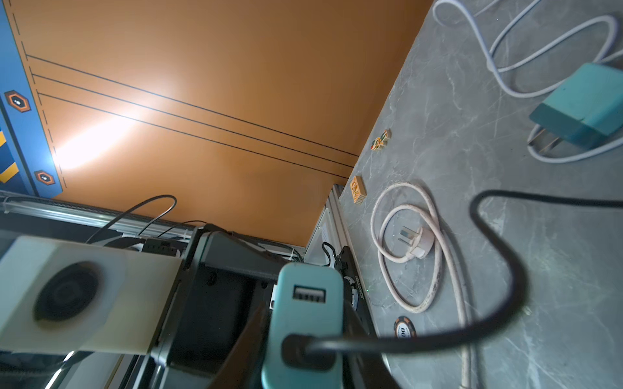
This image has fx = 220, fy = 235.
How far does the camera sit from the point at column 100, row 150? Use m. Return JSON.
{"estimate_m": 0.571}
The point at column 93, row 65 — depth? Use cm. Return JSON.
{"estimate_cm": 47.5}
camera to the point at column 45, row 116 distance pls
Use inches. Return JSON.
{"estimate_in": 20.5}
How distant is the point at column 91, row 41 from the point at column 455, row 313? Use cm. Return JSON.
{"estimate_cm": 76.6}
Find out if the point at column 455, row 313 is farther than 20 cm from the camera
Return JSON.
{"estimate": true}
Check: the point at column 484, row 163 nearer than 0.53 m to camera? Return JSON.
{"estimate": true}
